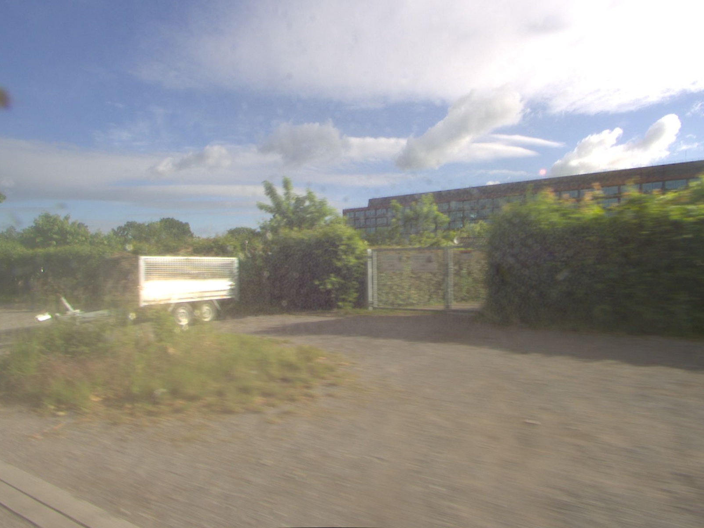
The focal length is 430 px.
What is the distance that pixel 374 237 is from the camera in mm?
15992

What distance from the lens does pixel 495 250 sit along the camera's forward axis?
8632 millimetres

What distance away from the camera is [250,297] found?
488 inches

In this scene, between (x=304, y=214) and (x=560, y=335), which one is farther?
(x=304, y=214)

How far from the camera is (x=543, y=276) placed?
26.3 feet

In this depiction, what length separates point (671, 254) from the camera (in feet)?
23.3

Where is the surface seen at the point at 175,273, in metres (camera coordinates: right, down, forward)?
(-3.71, 0.18, 8.89)

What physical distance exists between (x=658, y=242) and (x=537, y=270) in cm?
183

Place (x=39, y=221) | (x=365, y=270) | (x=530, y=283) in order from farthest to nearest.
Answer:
(x=39, y=221) > (x=365, y=270) > (x=530, y=283)

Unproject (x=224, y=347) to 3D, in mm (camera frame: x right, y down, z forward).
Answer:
(-1841, 1154, 6113)

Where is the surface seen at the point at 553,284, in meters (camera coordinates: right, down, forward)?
(3.56, 0.36, 7.88)

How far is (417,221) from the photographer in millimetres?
14941

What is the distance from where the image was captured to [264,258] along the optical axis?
1213 cm

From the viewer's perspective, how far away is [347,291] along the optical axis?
35.9 feet

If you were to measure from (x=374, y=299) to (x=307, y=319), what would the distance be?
2384 millimetres

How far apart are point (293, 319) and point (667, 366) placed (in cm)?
666

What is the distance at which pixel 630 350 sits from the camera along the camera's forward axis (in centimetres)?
616

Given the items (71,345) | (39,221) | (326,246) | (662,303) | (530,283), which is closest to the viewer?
(71,345)

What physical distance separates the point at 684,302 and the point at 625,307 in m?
0.75

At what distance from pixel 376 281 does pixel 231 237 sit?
4.68 m

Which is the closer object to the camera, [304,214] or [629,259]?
[629,259]

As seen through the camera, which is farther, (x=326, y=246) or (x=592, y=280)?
(x=326, y=246)

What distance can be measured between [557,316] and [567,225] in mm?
1554
